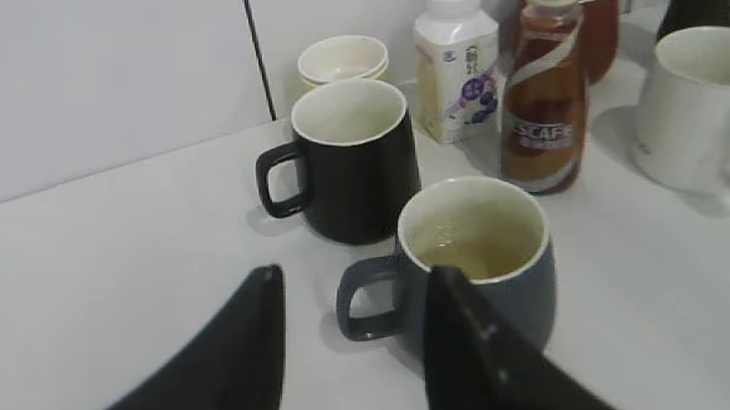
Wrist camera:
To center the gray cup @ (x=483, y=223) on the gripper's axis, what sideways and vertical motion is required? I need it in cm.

8.1 centimeters to the right; 9.6 centimeters down.

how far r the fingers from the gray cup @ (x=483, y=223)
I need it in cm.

25.5 centimeters.

